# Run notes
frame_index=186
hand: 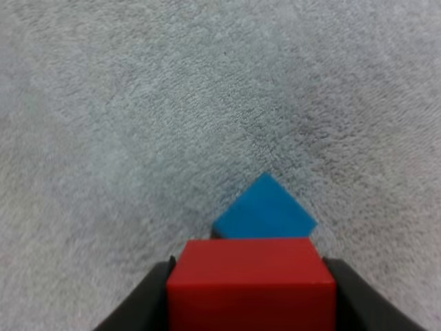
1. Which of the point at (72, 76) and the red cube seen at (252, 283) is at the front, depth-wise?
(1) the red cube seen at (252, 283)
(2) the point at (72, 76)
1
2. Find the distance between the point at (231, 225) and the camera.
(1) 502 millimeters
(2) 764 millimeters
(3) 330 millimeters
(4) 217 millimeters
4
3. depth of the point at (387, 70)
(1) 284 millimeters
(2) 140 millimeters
1
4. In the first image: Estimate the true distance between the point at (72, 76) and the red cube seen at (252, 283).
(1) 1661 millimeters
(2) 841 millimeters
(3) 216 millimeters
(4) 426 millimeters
3
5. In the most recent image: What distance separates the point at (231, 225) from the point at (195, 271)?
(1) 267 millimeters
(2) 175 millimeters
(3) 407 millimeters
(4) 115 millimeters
4
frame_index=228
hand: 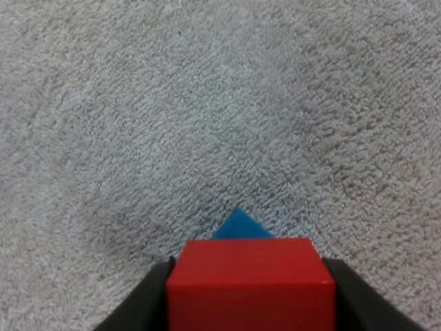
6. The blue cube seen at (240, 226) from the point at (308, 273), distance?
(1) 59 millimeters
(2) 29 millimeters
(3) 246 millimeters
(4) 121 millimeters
1
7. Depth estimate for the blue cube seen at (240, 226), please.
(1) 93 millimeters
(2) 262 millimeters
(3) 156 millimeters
3
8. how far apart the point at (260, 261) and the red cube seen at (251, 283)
14 millimeters.
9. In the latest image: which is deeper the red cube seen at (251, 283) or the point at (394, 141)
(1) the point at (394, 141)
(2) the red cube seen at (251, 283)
1
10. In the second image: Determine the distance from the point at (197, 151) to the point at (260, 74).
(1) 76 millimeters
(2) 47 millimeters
2
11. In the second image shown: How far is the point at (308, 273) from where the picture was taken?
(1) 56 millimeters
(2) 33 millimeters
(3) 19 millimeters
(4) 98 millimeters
4
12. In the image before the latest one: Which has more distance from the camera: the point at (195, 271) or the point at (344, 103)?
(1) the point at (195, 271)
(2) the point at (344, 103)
2
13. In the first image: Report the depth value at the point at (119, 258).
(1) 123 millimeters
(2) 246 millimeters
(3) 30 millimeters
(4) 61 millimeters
2
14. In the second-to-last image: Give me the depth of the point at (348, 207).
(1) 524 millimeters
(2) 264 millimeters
2
